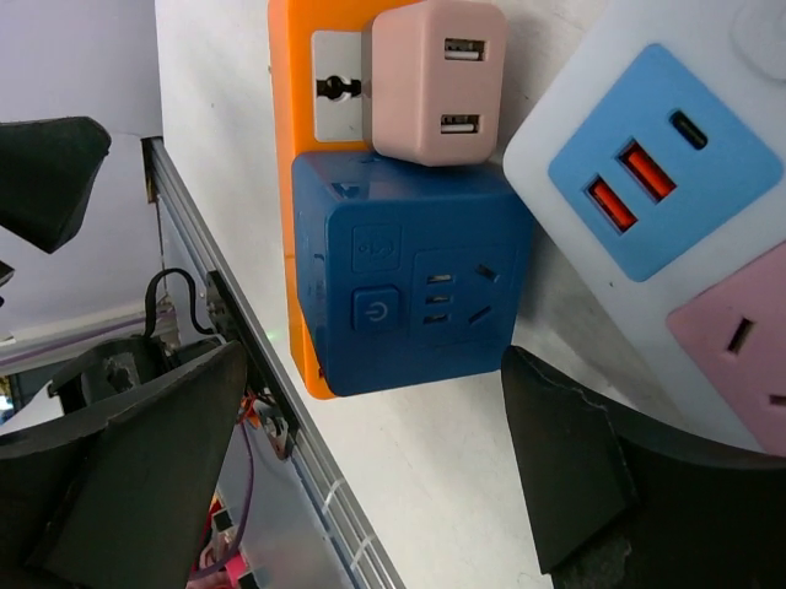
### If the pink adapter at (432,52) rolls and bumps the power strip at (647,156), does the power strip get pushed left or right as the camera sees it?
right

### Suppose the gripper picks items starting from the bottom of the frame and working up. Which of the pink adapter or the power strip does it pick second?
the pink adapter

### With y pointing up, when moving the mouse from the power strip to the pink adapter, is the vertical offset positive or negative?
positive

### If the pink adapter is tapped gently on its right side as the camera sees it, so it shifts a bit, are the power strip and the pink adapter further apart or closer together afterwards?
further apart

